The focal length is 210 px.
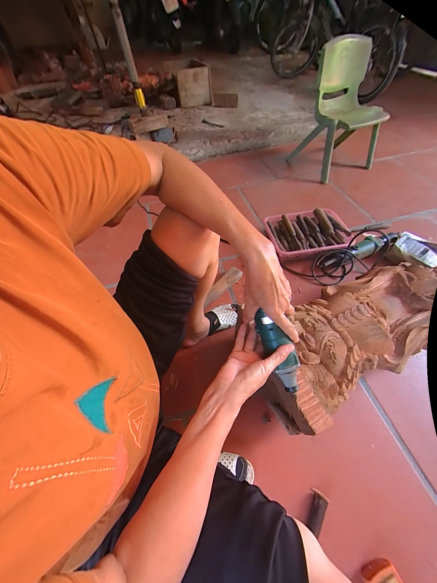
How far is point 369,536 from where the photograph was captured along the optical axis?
0.44m

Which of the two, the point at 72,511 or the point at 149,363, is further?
the point at 149,363

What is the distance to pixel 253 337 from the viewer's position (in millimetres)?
396

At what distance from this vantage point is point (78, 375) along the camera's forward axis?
23.1cm

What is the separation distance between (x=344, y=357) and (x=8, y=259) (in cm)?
56.8

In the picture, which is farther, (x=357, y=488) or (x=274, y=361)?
(x=357, y=488)

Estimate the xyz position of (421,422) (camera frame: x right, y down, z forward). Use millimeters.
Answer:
(541, 351, 567)

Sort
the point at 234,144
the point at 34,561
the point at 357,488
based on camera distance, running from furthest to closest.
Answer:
the point at 234,144 → the point at 357,488 → the point at 34,561

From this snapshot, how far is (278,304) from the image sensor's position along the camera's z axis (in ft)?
1.07

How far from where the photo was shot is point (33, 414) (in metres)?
0.17

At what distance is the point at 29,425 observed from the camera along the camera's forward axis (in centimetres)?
16.8

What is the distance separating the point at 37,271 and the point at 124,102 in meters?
2.46

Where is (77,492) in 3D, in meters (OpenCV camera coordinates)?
(-0.122, 0.174, 0.184)

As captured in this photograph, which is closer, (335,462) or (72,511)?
(72,511)

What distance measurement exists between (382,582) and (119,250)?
4.048ft

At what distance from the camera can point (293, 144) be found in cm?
152.6

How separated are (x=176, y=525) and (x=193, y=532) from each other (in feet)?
0.07

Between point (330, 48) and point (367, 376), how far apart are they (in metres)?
1.34

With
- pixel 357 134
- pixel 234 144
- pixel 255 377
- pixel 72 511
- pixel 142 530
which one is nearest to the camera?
pixel 72 511

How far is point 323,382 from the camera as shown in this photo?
43.5 centimetres

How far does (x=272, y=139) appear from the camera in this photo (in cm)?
142.6

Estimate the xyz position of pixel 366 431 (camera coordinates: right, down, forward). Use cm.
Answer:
(38.7, 36.4, 55.4)

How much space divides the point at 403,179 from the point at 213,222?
1.54 meters
